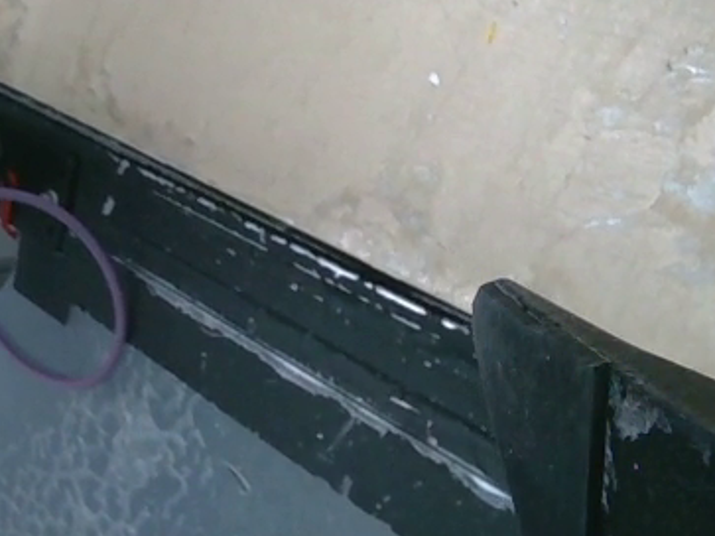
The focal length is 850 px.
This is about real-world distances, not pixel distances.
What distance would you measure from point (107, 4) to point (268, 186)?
0.174 meters

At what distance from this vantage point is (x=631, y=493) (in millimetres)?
101

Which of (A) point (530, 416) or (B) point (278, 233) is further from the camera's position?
(B) point (278, 233)

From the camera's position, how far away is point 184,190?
496mm

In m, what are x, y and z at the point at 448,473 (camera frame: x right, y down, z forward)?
(0.040, 0.095, 0.416)

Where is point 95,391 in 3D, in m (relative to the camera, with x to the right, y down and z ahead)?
(-0.176, 0.083, 0.559)

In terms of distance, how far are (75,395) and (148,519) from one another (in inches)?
3.87

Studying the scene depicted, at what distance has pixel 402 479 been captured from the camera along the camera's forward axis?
430mm

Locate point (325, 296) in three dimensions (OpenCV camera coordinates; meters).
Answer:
(-0.018, 0.014, 0.447)

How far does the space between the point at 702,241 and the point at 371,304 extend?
0.153 metres

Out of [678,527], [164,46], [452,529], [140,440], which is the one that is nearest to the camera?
[678,527]

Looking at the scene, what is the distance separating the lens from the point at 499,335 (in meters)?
0.142

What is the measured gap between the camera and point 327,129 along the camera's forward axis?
0.436 meters

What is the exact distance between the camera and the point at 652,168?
13.94 inches

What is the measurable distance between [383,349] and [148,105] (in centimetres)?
21.1

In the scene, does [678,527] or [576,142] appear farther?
[576,142]

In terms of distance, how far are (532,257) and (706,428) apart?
11.90 inches

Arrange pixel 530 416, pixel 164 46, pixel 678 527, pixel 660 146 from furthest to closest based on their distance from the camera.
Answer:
pixel 164 46
pixel 660 146
pixel 530 416
pixel 678 527

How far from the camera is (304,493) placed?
467 millimetres

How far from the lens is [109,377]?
548mm

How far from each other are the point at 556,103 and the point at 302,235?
0.491 feet

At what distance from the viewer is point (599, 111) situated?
36.1cm

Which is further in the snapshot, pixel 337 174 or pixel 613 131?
pixel 337 174
